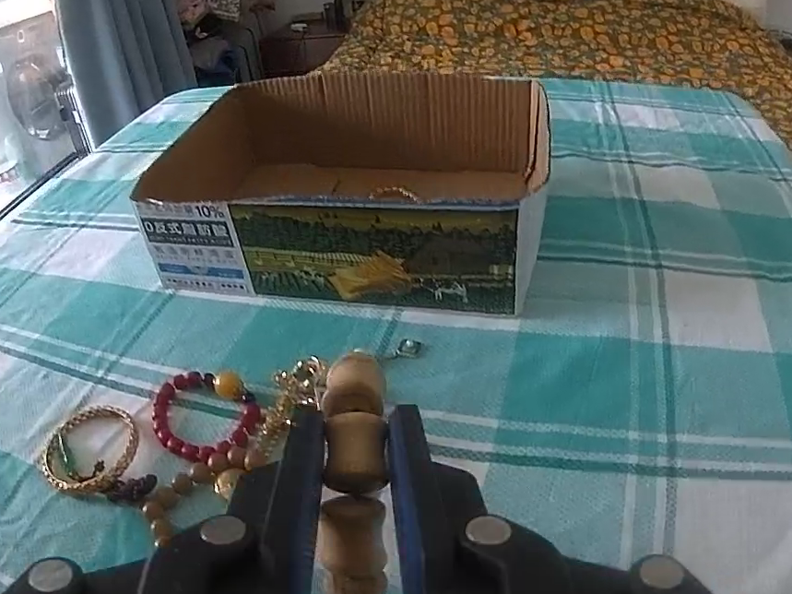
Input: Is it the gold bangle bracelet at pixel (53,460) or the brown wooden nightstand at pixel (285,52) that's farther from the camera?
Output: brown wooden nightstand
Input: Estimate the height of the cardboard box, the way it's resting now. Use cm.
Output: 8.1
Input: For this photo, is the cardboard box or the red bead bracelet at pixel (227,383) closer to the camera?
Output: red bead bracelet
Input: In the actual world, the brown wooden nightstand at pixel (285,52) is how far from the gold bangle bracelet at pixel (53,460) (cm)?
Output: 240.4
